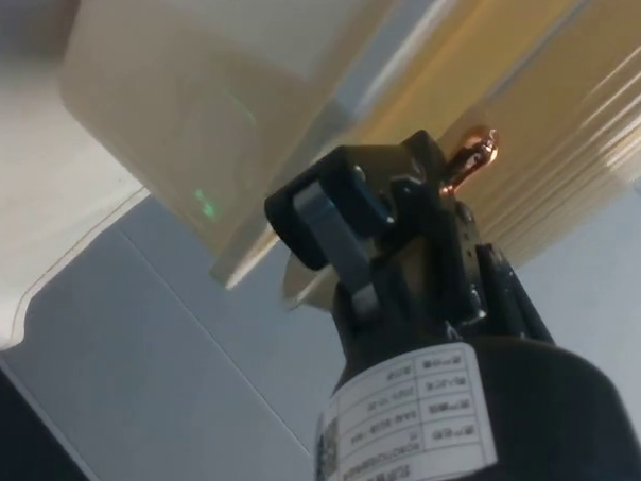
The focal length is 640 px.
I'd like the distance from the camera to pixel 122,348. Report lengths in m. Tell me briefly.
From the lens, pixel 122,348 is about 1.39 meters away.
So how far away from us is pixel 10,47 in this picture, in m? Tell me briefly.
Pixel 10,47 is at a depth of 0.37 meters.
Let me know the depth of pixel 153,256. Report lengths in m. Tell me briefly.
The depth of pixel 153,256 is 1.36 meters.
